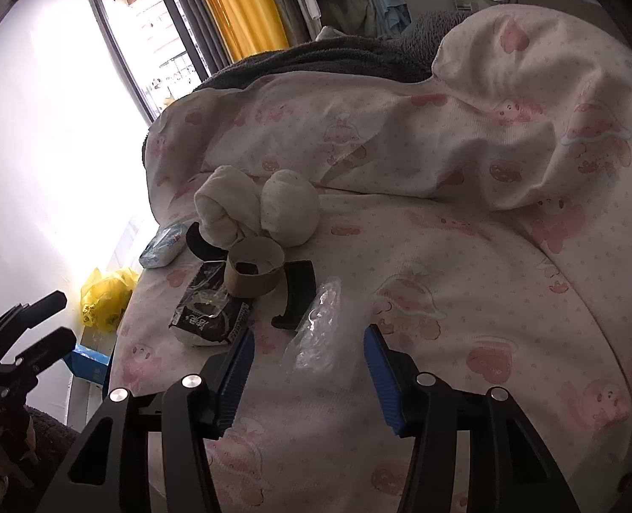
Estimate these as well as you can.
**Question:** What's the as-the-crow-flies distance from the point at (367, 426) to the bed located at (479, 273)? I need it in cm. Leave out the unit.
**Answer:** 12.7

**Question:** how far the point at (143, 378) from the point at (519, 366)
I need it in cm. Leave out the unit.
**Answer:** 27.0

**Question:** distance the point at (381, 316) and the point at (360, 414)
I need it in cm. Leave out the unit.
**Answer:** 6.2

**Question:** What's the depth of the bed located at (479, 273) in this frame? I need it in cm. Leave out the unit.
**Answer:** 16.0

